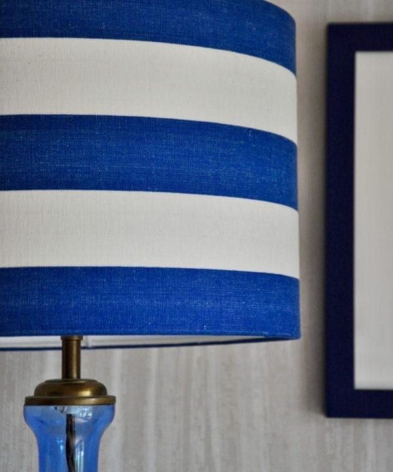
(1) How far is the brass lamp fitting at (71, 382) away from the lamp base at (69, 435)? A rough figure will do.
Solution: About 4 centimeters.
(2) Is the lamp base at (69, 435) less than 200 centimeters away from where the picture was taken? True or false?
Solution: True
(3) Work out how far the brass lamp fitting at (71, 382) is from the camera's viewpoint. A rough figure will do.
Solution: It's roughly 108 centimeters from the lens.
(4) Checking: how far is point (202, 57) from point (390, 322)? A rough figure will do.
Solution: Roughly 45 centimeters in a straight line.
